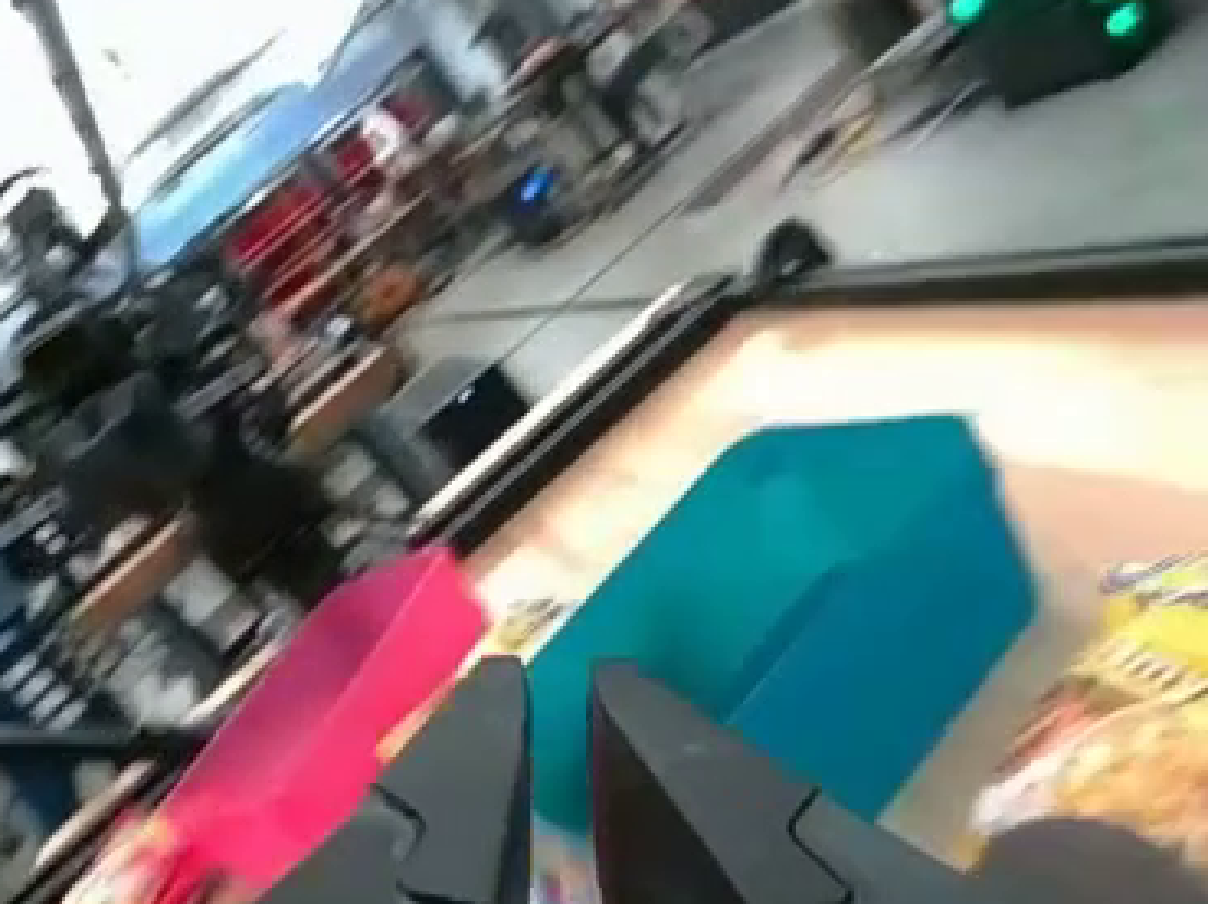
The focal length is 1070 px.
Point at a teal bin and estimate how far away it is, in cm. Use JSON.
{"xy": [898, 565], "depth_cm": 32.0}
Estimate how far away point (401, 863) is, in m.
0.065
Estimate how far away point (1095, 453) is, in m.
0.384
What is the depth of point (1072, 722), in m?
0.251
